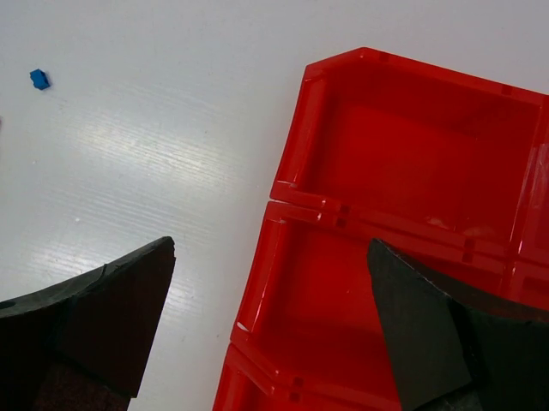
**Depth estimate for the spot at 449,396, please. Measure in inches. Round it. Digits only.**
3

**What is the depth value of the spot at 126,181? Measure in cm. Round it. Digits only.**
31

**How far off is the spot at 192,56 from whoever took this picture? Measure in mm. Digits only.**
319

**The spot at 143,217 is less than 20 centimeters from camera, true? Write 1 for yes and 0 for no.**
0

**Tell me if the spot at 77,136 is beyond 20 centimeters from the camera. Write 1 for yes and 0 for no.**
1

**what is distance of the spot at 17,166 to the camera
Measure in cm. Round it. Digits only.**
32

